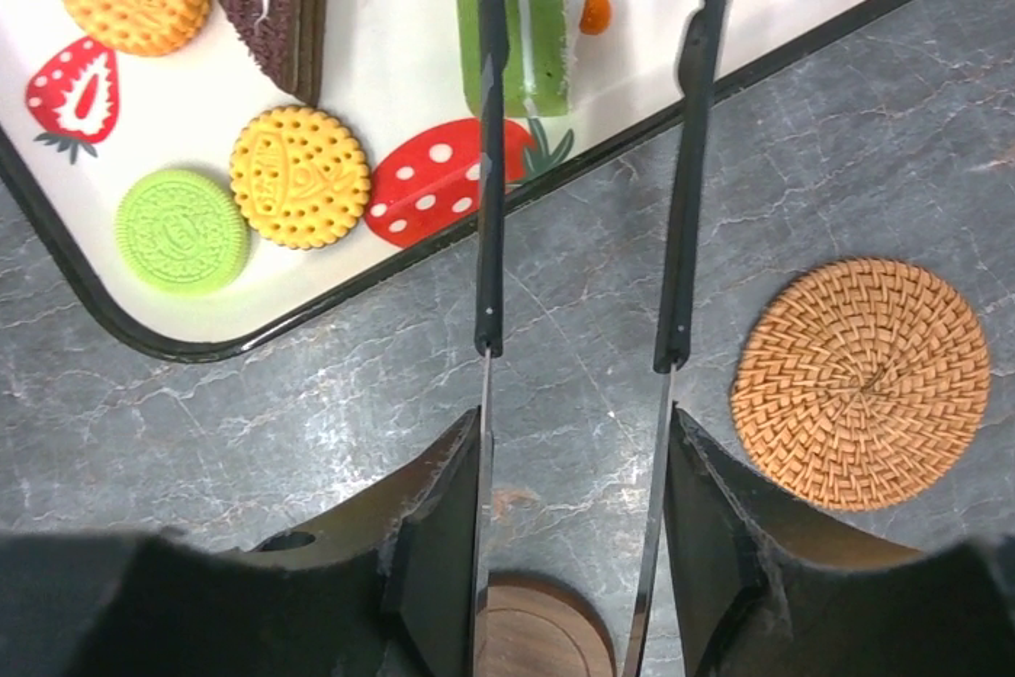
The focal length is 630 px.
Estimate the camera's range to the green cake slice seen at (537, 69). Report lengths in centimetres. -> Roughly 19.9 centimetres.
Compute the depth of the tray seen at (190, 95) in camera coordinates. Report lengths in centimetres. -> 22.1 centimetres from the camera.
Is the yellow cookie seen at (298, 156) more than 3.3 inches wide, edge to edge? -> nope
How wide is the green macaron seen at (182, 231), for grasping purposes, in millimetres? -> Close to 45 millimetres.
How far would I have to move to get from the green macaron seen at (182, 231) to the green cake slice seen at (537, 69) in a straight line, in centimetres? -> My estimate is 13.8 centimetres.
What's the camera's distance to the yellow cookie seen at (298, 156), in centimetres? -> I'd say 21.9 centimetres.
